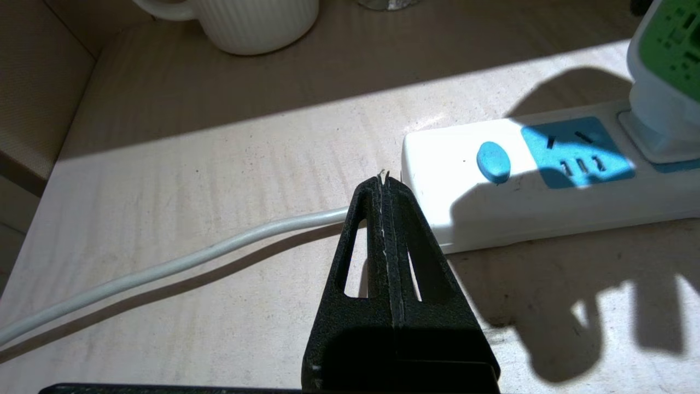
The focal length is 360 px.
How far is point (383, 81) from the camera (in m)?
0.228
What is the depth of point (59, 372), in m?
0.159
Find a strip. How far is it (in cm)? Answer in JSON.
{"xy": [493, 208], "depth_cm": 13.2}
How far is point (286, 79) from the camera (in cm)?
24.2
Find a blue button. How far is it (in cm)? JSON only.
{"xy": [493, 162], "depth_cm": 13.7}
